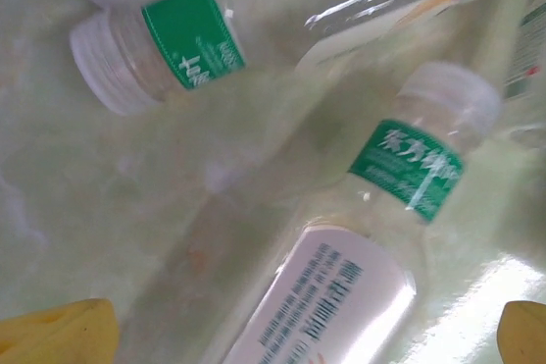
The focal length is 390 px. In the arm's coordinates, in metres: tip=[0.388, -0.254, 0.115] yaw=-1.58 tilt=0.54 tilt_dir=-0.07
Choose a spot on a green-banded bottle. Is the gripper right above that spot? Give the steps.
Green-banded bottle: at (156, 49)
Where the gripper would land: (303, 265)
Gap right in the picture ≈ -0.056 m
Gap up in the picture ≈ 0.077 m
Picture right, in the arm's axes = (cos(yaw), sin(yaw)) = (cos(-1.58), sin(-1.58)) = (-0.009, -1.000)
Picture up, in the arm's axes = (-sin(yaw), cos(yaw)) = (1.000, -0.009)
Move = gap right × picture right + gap up × picture up = -0.056 × (-0.009, -1.000) + 0.077 × (1.000, -0.009) = (0.078, 0.055) m
Target = tip + move = (0.388, -0.254) + (0.078, 0.055) = (0.466, -0.199) m
Length of the move = √(0.078² + 0.055²) = 0.095 m
Lined up (within 0.02 m)? 0.095 ≥ 0.02, so no
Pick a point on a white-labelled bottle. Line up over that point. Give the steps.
White-labelled bottle: at (322, 324)
Where the gripper would land: (303, 265)
Gap right in the picture ≈ 0.006 m
Gap up in the picture ≈ -0.020 m
Picture right, in the arm's axes = (cos(yaw), sin(yaw)) = (cos(-1.58), sin(-1.58)) = (-0.009, -1.000)
Picture up, in the arm's axes = (-sin(yaw), cos(yaw)) = (1.000, -0.009)
Move = gap right × picture right + gap up × picture up = 0.006 × (-0.009, -1.000) + (-0.020) × (1.000, -0.009) = (-0.020, -0.006) m
Target = tip + move = (0.388, -0.254) + (-0.020, -0.006) = (0.368, -0.260) m
Length of the move = √((-0.020)² + (-0.006)²) = 0.021 m
Lined up to begin with (within 0.02 m)? 0.021 ≥ 0.02, so no
